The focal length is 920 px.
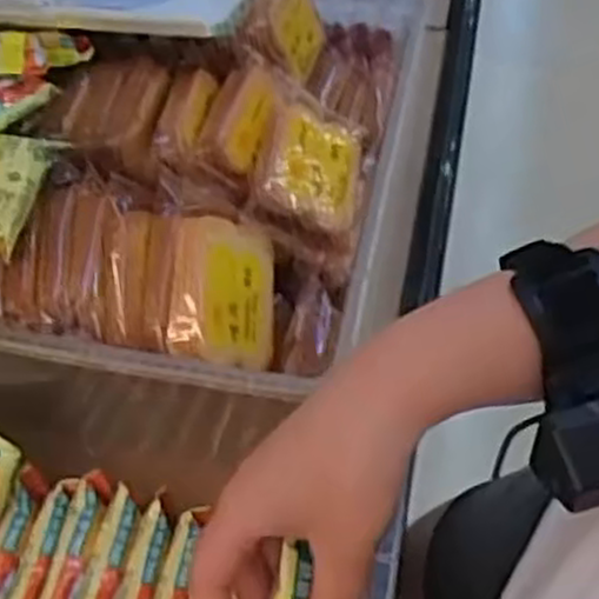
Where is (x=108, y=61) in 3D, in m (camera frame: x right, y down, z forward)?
(-0.110, -0.137, 0.521)

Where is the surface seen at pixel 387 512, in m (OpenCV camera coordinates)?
(0.034, 0.082, 0.364)

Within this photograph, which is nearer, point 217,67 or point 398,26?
point 217,67

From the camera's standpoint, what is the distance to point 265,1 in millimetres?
535

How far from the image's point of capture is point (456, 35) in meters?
0.821

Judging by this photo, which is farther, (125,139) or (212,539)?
(125,139)

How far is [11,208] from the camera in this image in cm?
42.5

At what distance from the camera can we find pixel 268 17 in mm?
537

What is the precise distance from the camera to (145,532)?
47.9cm

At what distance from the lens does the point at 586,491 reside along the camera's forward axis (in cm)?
33.4

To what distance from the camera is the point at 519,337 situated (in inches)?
13.77

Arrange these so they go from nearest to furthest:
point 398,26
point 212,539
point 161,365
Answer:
point 212,539 → point 161,365 → point 398,26

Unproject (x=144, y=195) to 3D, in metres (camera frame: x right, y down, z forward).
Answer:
(-0.080, -0.053, 0.471)

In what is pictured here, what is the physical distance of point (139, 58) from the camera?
0.519 m

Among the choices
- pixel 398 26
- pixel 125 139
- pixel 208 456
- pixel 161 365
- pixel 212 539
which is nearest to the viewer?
pixel 212 539

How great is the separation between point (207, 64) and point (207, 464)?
232mm

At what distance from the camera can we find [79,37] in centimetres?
50.6

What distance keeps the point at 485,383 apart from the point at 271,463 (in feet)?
0.295

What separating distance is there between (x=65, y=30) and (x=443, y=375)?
296mm

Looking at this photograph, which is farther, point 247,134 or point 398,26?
point 398,26

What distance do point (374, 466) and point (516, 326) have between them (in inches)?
3.00

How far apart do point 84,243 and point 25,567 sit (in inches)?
6.56

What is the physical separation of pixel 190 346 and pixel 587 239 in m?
0.188
